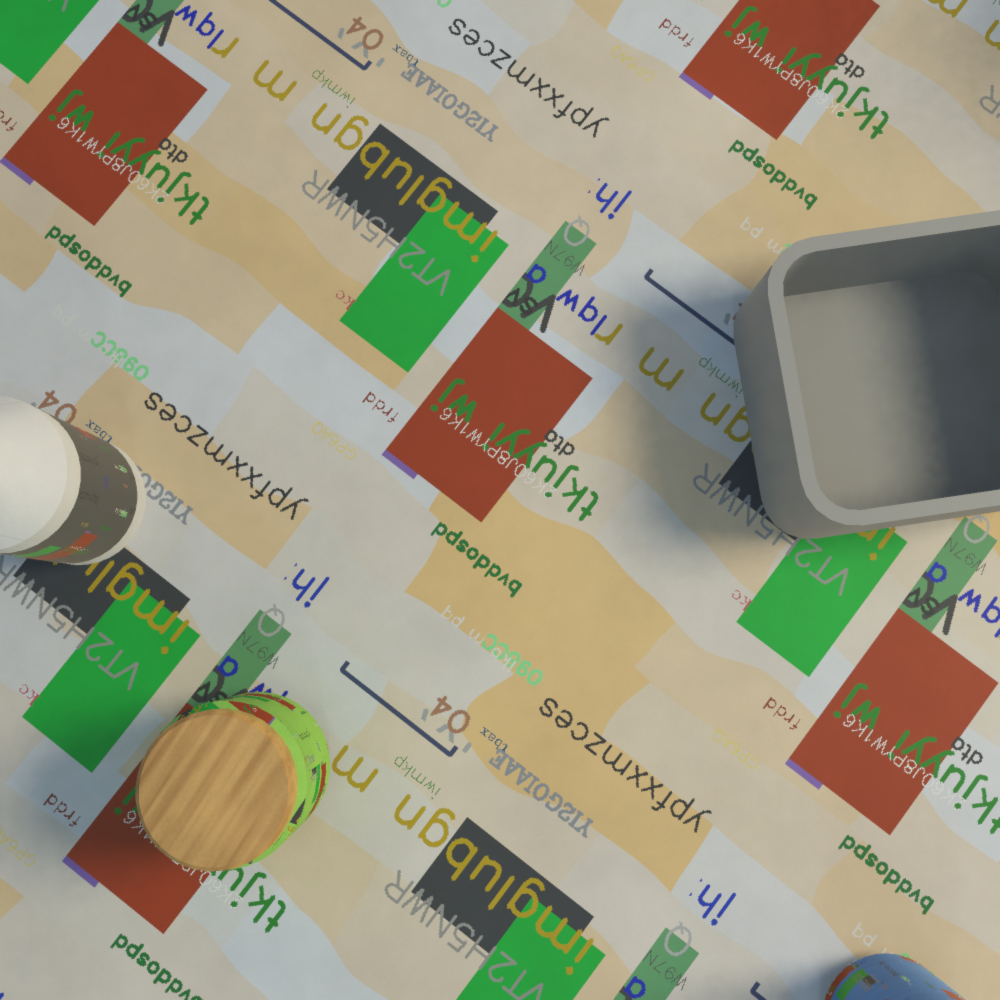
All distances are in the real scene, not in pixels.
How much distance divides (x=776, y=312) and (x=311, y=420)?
0.249 metres

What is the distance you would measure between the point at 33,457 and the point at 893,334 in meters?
0.438

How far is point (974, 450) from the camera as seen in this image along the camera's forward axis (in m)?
0.630

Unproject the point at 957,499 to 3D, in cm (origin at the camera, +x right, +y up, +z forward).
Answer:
(21.2, 0.0, 54.7)

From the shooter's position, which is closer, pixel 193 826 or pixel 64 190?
pixel 193 826

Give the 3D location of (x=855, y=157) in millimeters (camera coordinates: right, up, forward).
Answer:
(196, 189, 650)

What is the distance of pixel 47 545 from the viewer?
0.538 meters

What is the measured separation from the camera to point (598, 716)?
2.026ft

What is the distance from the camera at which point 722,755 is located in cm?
61.5

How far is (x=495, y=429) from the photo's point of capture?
634 mm

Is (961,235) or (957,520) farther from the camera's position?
(957,520)

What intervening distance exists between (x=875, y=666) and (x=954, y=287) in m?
0.209

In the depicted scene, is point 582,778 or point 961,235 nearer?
point 961,235

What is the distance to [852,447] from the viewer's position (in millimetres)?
630

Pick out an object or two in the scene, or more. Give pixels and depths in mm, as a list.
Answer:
- jar [232,780]: 515 mm

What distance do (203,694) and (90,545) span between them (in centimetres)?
9.9

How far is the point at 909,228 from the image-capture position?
0.561 meters

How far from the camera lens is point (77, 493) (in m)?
0.529
